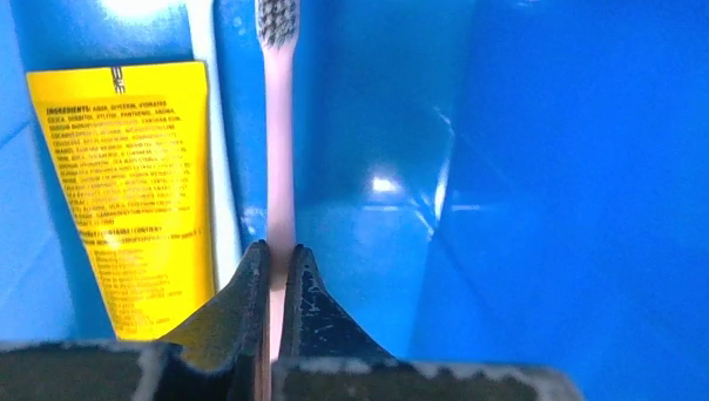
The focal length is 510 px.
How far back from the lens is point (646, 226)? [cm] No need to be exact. 9 centimetres.
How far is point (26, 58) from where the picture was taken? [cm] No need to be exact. 12 centimetres.
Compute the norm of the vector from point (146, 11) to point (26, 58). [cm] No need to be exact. 3 centimetres.
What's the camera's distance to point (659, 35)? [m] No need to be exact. 0.09 metres.
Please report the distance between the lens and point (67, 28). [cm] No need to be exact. 13 centimetres.
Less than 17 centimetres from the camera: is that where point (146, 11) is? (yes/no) Yes.
